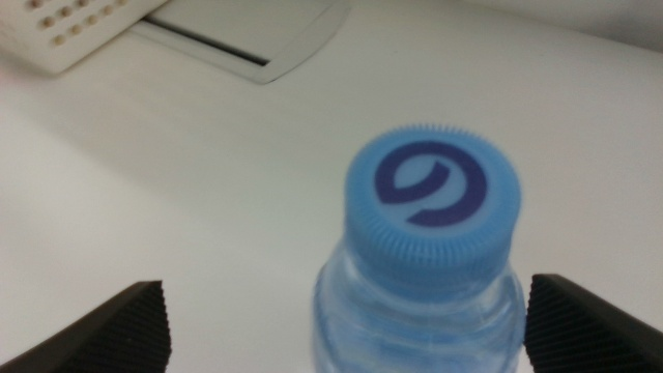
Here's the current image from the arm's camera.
hmm, the bottle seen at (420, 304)... left of my hand or right? Answer: right
Approach-axis distance from fingertips to the bottle, please. In centimetres, please. Answer: 9.8 cm
